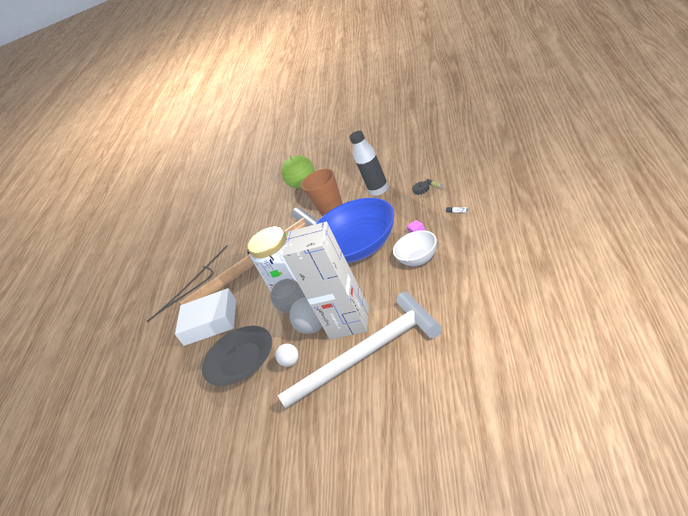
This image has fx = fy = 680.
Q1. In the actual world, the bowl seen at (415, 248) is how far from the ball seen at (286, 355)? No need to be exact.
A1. 1 foot

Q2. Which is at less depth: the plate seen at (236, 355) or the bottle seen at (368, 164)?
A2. The plate

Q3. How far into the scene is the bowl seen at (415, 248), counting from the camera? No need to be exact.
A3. 4 feet

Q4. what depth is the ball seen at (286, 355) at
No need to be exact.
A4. 4 feet

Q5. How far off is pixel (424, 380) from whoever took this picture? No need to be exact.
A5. 3 feet

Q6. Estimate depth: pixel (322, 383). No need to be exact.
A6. 4 feet

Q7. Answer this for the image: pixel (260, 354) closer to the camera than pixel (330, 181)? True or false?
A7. True

